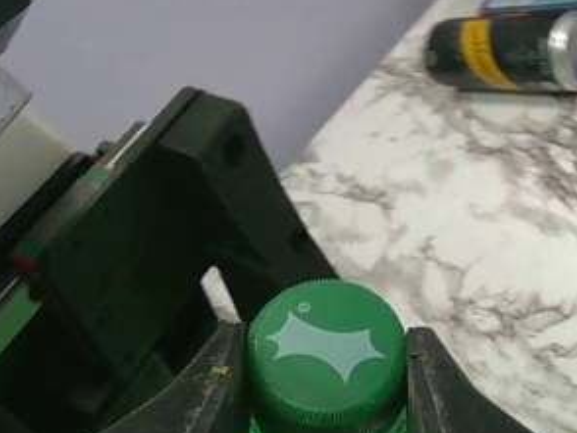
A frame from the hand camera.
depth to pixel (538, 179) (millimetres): 522
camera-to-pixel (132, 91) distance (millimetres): 728
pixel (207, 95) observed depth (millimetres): 189
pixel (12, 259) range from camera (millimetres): 168
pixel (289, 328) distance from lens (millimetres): 137
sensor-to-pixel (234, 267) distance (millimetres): 205
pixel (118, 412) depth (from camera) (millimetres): 197
